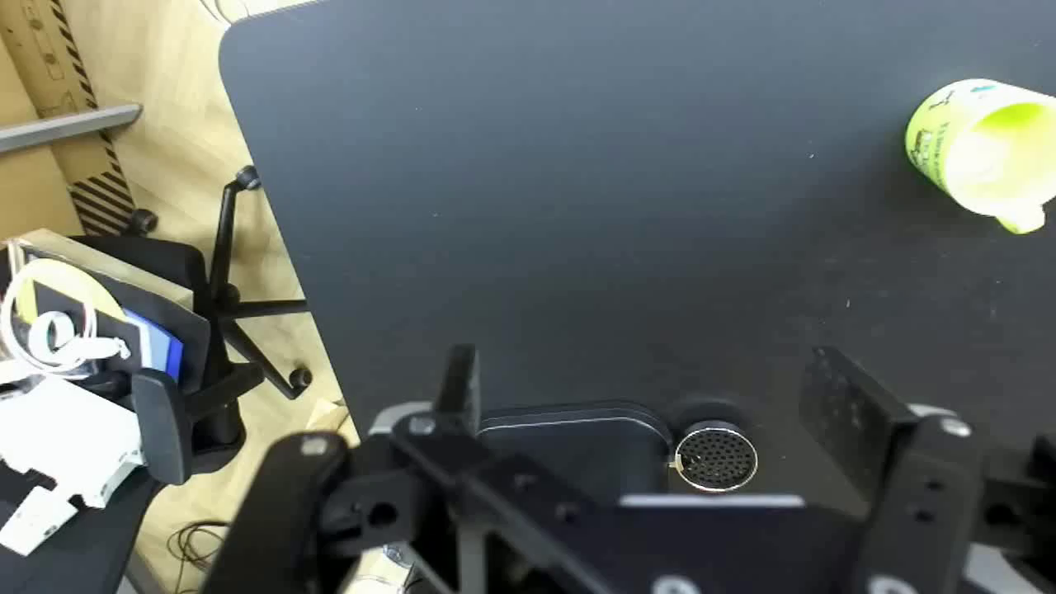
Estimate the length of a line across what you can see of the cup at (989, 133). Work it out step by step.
Physical span ≈ 9.5 cm
Endpoints: (967, 209), (1004, 83)
Span in the image = sqrt((1004 - 967)^2 + (209 - 83)^2) = 131 px
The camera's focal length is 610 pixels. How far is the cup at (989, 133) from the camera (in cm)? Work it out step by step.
Distance = focal length * physical span / span in the image = 610 * 9.5 / 131 = 44.2 cm
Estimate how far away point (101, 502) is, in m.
1.09
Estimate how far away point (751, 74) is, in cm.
53.2
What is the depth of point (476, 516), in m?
0.09
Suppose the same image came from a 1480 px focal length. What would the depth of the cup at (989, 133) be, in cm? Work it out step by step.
Distance = focal length * physical span / span in the image = 1480 * 9.5 / 131 = 107.3 cm
